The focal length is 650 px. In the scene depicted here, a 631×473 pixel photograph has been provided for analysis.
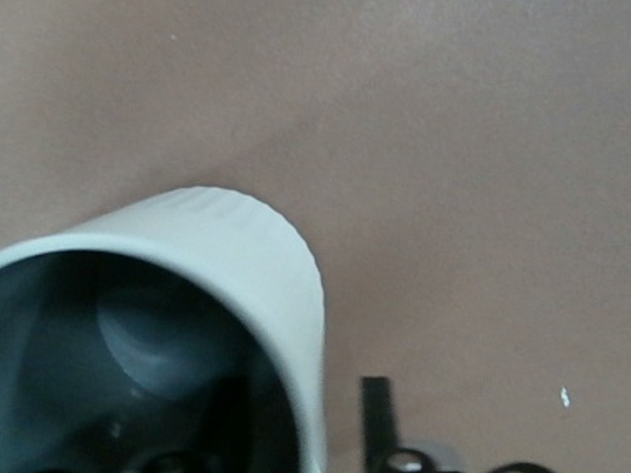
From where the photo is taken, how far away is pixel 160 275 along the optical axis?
0.209 meters

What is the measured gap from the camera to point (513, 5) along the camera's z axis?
193mm

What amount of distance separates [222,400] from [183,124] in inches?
3.69

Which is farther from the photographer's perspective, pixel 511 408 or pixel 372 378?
pixel 511 408

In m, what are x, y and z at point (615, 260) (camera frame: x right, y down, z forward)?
(0.098, 0.008, 0.207)

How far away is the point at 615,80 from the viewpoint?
0.195 meters

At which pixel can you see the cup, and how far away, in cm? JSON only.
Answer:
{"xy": [117, 368], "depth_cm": 21.1}

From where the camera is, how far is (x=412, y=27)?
0.196 m

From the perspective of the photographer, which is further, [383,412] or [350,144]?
[350,144]

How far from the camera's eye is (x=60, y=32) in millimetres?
203

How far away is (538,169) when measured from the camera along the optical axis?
202 mm

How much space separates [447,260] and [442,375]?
1.54 inches

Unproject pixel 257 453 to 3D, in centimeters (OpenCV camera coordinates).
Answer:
(-1.6, 5.9, 18.2)

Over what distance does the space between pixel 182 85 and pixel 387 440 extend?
0.418 ft

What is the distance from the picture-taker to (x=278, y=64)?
201 millimetres

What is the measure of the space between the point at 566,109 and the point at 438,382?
3.89 inches

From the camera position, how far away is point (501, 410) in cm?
21.9
